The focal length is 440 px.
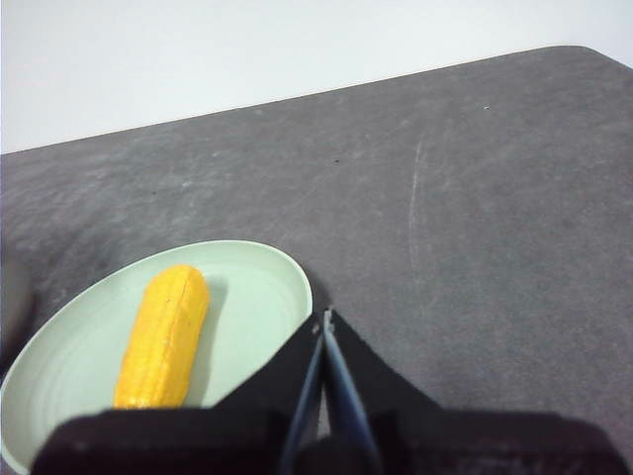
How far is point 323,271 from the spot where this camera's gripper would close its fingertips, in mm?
218

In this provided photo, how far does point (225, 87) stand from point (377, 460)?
2.538 ft

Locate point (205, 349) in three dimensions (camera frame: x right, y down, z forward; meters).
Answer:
(-0.080, 0.076, 0.300)

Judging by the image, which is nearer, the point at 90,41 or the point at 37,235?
the point at 37,235

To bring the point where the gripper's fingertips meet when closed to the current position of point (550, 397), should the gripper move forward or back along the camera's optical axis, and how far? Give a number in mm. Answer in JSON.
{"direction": "forward", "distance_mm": 93}

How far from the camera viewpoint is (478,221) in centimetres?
36.2

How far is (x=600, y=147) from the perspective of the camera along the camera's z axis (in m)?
0.418

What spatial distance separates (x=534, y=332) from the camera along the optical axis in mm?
261

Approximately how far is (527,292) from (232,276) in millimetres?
214

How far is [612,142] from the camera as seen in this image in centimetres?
42.0

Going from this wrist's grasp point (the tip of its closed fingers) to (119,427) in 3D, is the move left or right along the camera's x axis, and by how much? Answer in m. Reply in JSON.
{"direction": "left", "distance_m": 0.025}

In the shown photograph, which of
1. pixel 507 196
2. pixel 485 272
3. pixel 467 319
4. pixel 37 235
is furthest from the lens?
pixel 37 235

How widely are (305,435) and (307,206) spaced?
355mm

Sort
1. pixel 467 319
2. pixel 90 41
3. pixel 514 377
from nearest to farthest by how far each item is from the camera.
pixel 514 377, pixel 467 319, pixel 90 41

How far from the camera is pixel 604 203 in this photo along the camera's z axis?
0.348 meters

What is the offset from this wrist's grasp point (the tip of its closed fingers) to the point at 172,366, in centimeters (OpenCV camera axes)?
(-8.6, 4.8, 12.1)

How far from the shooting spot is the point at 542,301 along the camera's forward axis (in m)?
0.279

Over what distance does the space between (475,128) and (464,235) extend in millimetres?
212

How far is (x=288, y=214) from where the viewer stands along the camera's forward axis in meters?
0.439

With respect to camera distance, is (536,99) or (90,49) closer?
(536,99)

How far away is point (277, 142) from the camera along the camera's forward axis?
0.607 m

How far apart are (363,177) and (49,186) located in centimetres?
46.9

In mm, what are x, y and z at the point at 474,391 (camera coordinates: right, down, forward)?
(80, 83, 238)

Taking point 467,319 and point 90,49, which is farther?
point 90,49

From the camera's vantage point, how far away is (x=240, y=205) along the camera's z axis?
18.68 inches

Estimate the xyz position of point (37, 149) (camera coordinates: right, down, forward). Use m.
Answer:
(-0.533, -0.160, 0.831)

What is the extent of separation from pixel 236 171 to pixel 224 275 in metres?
0.225
